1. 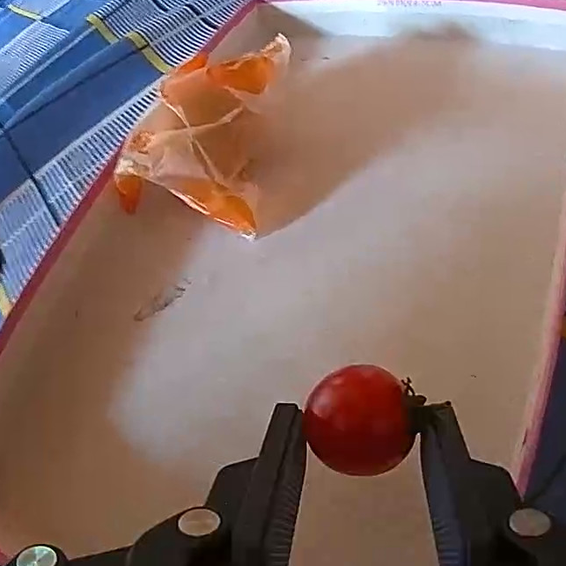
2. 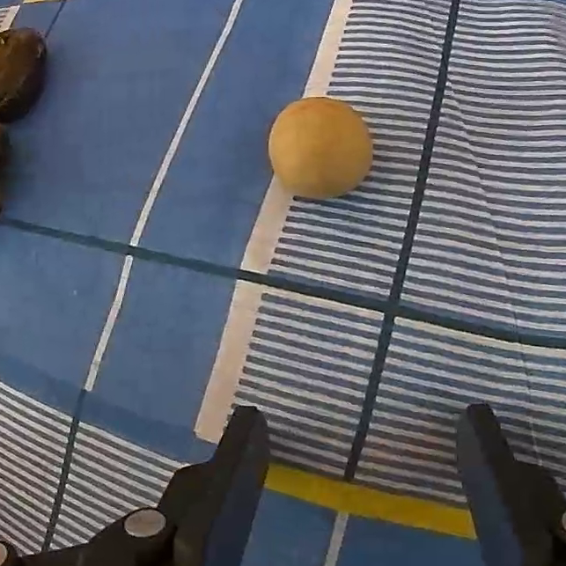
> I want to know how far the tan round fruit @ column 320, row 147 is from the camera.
12.7 cm.
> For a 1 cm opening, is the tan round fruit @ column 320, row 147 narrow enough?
No.
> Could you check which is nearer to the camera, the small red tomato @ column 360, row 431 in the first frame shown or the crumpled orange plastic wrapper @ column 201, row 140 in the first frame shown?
The small red tomato.
